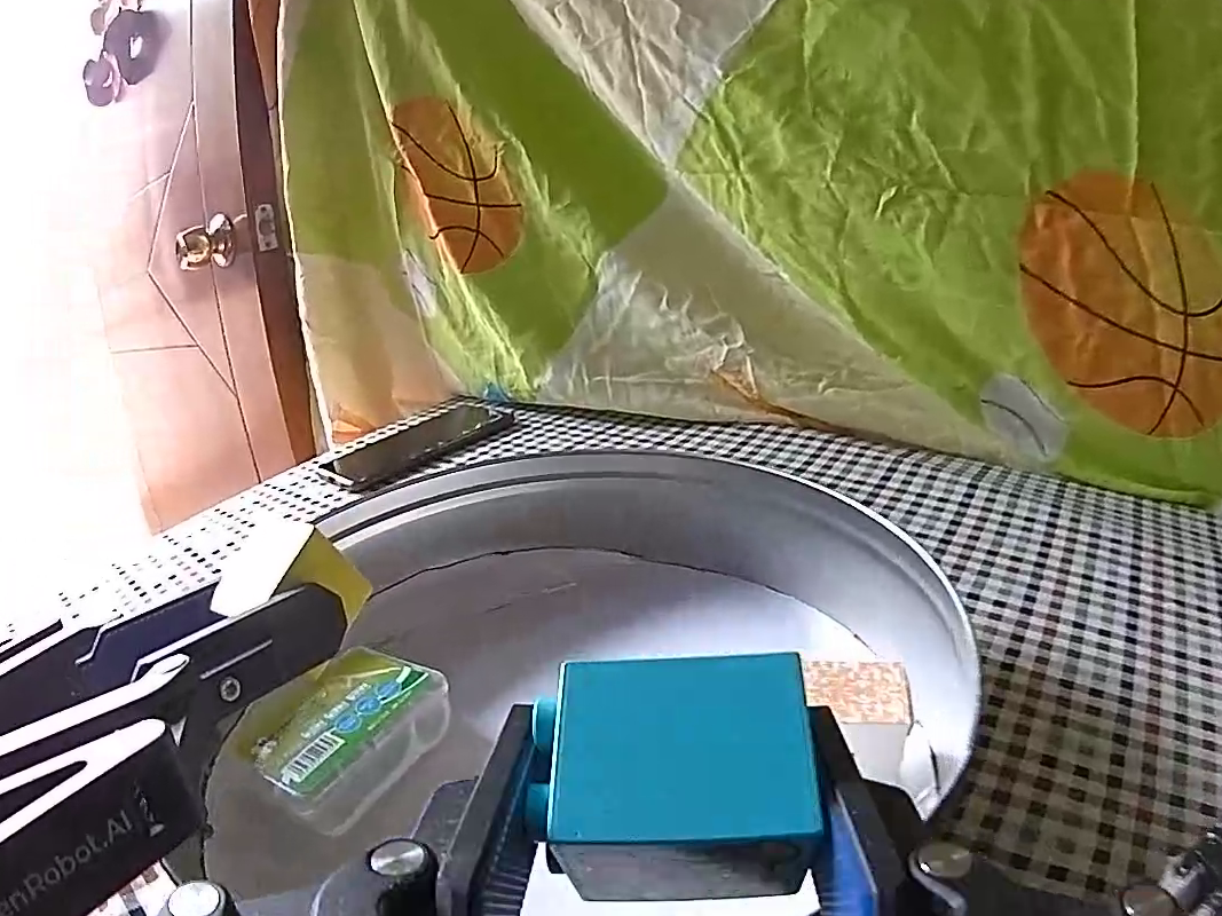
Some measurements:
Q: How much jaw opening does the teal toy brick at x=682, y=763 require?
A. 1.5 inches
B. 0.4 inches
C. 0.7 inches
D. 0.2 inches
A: A. 1.5 inches
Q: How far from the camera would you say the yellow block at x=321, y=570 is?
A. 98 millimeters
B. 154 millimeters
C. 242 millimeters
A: B. 154 millimeters
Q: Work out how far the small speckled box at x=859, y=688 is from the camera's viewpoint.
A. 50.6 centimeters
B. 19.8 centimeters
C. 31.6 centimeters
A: B. 19.8 centimeters
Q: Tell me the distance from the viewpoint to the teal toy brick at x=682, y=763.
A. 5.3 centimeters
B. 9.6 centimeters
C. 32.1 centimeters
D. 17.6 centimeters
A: B. 9.6 centimeters
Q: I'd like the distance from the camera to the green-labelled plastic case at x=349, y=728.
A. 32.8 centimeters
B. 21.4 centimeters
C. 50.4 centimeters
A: B. 21.4 centimeters
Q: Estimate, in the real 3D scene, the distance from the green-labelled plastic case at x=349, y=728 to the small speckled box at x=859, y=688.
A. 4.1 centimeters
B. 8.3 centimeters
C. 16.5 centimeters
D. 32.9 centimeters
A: C. 16.5 centimeters
